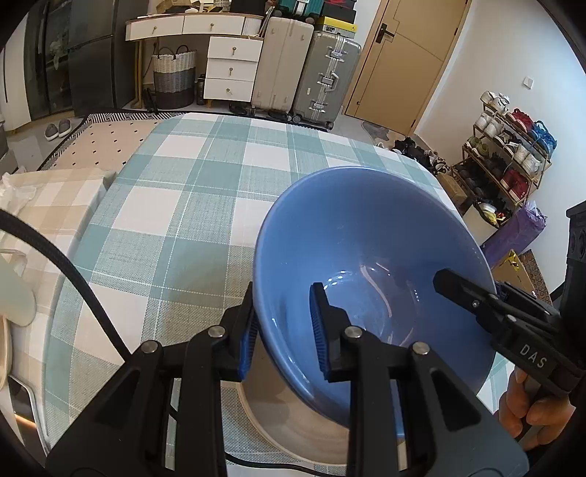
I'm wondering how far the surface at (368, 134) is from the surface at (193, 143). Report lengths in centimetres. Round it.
~182 centimetres.
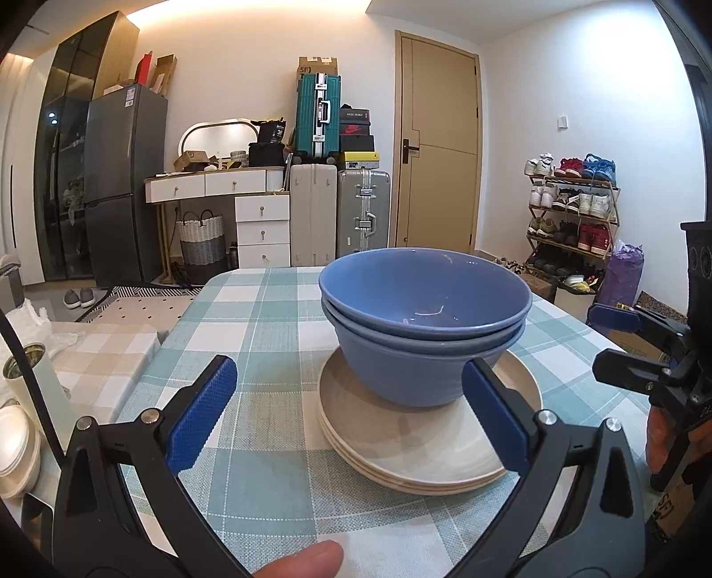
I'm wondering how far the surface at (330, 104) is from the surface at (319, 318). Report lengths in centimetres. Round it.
~162 centimetres.
